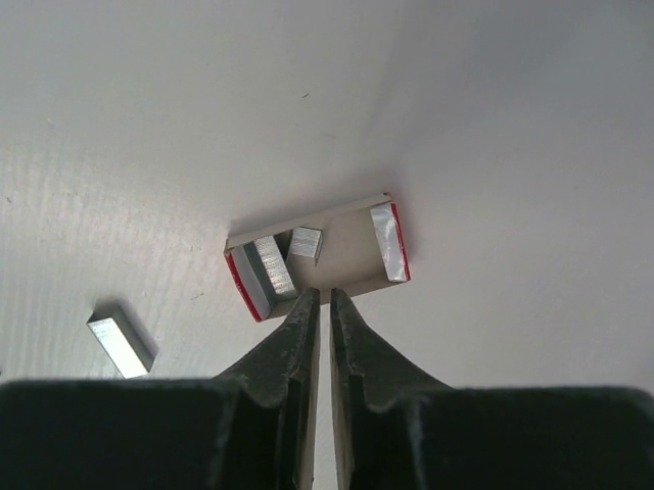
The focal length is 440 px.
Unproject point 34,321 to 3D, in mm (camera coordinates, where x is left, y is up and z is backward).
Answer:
(127, -33, -189)

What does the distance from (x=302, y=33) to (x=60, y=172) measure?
9.9cm

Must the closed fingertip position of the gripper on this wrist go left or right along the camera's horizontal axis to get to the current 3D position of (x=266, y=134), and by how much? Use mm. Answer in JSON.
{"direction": "left", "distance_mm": 20}

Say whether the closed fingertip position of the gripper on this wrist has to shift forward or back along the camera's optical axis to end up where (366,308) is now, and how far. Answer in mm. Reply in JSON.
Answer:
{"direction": "forward", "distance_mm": 49}

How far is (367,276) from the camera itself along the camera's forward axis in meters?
0.188

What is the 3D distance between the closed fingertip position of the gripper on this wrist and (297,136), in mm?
58

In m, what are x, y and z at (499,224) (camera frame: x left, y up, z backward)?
(-0.072, 0.009, -0.182)

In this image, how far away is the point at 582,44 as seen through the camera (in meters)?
0.149

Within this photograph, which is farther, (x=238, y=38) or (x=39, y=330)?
(x=39, y=330)

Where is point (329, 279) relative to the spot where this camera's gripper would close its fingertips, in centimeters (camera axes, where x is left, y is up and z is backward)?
(-0.2, 0.3, -3.8)

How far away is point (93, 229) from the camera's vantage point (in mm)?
170

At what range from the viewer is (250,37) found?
141mm

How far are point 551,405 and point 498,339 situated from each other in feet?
0.641

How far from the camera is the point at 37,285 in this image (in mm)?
180

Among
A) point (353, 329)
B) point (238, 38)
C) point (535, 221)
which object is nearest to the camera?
point (353, 329)

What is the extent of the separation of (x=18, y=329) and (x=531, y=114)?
22.8cm

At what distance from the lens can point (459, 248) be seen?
7.34 inches

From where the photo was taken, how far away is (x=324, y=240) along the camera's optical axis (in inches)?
7.03

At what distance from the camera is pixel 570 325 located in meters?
0.213

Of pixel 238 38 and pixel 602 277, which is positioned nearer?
pixel 238 38

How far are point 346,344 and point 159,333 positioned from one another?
13.1cm

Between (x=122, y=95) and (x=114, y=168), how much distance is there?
0.088 ft

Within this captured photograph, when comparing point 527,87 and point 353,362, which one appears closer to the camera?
point 353,362

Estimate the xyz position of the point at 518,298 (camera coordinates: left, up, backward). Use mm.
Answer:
(-89, -25, -202)

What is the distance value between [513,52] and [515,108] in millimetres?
19

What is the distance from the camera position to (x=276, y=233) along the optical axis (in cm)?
17.0

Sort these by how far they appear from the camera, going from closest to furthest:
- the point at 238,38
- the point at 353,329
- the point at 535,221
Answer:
the point at 353,329
the point at 238,38
the point at 535,221
